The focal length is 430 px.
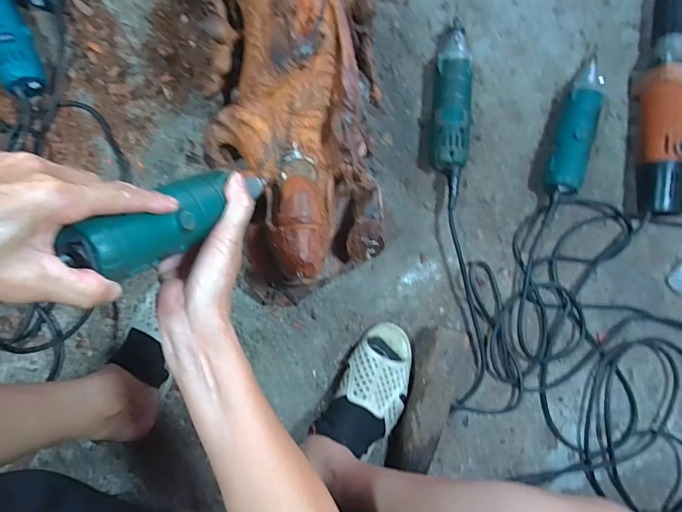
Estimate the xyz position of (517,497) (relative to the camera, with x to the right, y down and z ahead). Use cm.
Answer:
(11.7, 16.0, 28.2)

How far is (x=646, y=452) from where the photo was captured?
1.977 ft

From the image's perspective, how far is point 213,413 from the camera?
316 mm

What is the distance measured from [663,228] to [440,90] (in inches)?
16.01

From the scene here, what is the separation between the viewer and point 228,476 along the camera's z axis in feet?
1.021

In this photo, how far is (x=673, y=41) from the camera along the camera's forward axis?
0.586m

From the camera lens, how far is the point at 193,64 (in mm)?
589

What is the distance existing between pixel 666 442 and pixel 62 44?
3.270 feet

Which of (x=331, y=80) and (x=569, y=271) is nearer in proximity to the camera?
(x=331, y=80)

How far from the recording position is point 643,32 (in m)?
0.634

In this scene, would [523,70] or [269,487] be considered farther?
[523,70]

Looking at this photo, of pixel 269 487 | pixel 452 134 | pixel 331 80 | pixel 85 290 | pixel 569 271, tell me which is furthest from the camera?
pixel 569 271

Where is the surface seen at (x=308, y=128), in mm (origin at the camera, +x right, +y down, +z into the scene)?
(-34, -133, 445)

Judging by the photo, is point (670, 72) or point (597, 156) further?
point (597, 156)

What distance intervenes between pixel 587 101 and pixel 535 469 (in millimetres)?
518

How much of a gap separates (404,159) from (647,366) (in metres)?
0.464

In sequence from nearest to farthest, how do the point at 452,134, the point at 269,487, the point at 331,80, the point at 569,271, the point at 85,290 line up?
1. the point at 85,290
2. the point at 269,487
3. the point at 331,80
4. the point at 452,134
5. the point at 569,271

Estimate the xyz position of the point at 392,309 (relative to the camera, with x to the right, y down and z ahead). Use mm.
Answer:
(73, 76, 607)

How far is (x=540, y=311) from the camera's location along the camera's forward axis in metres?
0.605

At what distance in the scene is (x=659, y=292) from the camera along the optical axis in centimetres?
62.5

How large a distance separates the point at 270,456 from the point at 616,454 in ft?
1.771

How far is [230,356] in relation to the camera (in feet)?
1.049

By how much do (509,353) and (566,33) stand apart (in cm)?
47.6
